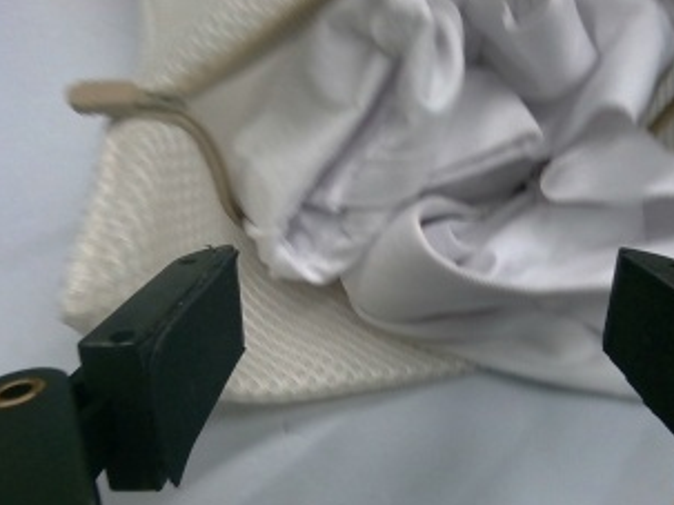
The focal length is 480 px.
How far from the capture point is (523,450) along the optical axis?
125 millimetres

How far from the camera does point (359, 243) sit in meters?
0.143

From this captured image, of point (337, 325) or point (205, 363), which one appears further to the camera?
point (337, 325)

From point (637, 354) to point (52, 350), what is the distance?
5.67 inches

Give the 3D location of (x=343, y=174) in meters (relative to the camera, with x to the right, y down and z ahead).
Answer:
(0.002, -0.023, 0.145)

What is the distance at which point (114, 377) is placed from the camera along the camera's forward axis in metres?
0.065

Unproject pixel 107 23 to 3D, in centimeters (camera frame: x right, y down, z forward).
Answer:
(-12.5, -12.6, 27.5)

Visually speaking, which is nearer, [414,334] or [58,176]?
[414,334]

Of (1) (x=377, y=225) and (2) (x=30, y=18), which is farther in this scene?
(2) (x=30, y=18)

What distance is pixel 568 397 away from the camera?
13.5 centimetres

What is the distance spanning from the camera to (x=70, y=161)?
195 mm

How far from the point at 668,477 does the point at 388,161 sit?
0.375ft

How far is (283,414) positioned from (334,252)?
0.158 feet

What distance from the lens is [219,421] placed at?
0.127m

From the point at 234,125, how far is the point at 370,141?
4.5 cm

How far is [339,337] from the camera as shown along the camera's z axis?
0.144 metres

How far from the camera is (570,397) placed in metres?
0.135
